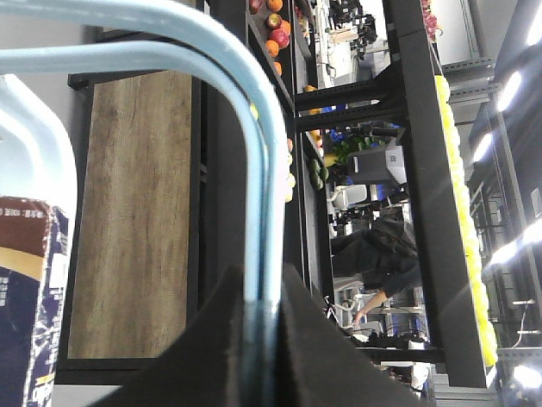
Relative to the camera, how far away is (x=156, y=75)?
149.9cm

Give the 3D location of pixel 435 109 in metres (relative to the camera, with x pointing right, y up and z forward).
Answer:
(0.568, 0.327, 1.483)

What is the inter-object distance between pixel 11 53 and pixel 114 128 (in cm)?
144.8

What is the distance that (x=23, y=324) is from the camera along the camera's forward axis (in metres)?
0.201

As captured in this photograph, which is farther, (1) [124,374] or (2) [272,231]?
(1) [124,374]

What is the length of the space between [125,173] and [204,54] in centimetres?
140.7

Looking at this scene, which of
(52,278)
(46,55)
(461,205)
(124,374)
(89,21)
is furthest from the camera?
(461,205)

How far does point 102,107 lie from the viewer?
5.058ft

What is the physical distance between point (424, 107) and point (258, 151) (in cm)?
152.8

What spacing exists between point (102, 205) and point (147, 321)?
0.420 meters

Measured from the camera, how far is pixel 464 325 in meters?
1.319

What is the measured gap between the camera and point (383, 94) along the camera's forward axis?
1982 millimetres

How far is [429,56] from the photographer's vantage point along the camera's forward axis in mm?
1535

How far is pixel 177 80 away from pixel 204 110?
16.6cm

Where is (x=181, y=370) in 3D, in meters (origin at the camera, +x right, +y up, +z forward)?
(-0.014, -0.026, 0.069)

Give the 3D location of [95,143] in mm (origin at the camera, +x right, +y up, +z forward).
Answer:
(-623, 212, 1495)

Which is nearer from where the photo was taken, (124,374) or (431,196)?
(124,374)

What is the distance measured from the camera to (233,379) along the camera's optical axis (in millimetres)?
69

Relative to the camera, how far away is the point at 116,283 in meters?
1.324

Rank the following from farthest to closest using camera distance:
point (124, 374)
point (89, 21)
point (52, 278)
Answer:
1. point (124, 374)
2. point (52, 278)
3. point (89, 21)

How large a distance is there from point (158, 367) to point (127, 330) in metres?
1.316

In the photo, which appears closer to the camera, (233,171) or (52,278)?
(52,278)

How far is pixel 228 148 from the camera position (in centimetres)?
131.6
